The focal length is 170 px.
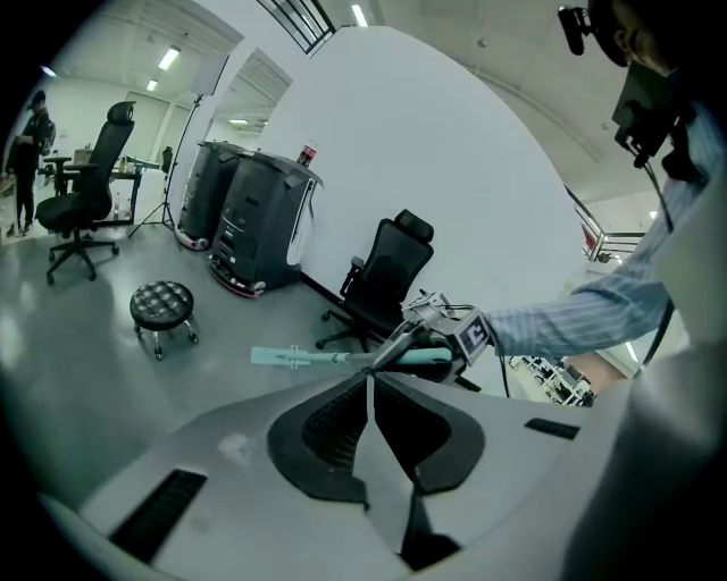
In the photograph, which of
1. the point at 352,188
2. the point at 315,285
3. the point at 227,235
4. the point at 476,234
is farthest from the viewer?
the point at 315,285

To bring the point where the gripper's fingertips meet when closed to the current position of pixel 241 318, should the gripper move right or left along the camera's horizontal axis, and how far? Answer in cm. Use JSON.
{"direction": "left", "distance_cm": 85.6}

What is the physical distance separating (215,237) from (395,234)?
1518 mm

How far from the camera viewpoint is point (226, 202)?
3.377 ft

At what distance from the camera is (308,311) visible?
147.4cm

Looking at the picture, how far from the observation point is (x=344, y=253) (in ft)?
5.252

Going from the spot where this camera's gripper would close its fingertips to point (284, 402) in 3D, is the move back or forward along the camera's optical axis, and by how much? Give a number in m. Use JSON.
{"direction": "back", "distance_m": 0.042}

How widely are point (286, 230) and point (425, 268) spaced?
118.9 cm

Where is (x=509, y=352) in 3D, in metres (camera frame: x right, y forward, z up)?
(0.220, 0.210, -0.097)

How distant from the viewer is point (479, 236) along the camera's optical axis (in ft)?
4.150

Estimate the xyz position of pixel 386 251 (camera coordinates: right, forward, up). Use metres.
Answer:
(0.169, 1.378, 0.314)

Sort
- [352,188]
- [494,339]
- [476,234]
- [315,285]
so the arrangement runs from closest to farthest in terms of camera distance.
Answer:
[494,339]
[476,234]
[352,188]
[315,285]

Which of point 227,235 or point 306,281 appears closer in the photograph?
point 227,235

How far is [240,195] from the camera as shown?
95.6 cm

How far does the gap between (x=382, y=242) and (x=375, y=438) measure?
1353 mm

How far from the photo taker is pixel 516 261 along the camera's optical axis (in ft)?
4.010

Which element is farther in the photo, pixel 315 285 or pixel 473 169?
pixel 315 285

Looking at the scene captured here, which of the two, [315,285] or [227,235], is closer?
[227,235]

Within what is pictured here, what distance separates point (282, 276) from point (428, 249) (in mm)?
1307

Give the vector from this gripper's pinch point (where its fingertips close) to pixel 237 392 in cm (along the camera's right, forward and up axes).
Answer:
(-62.0, 52.4, -43.8)

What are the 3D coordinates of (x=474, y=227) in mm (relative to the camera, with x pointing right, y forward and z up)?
(909, 1260, 524)

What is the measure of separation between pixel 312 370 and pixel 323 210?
1.394 metres

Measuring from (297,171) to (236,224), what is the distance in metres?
0.564

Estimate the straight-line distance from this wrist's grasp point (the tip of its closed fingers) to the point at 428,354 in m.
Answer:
0.153

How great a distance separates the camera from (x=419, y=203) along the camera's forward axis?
132.6 cm

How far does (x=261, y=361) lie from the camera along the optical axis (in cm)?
85.1

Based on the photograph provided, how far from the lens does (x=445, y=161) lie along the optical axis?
1.173 metres
